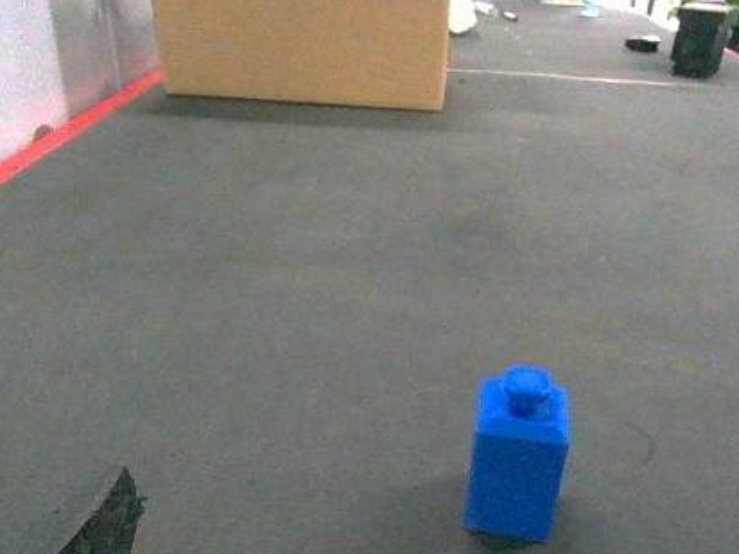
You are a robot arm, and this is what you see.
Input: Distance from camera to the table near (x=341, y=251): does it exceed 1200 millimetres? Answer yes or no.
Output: No.
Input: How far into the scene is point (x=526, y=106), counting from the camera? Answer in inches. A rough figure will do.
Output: 50 inches.
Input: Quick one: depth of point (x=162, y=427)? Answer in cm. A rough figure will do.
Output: 45 centimetres.
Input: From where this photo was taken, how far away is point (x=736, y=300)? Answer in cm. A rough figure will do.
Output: 62 centimetres.
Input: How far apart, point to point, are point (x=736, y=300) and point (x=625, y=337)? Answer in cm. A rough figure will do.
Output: 14 centimetres.
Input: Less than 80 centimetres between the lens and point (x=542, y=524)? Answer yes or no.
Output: Yes.
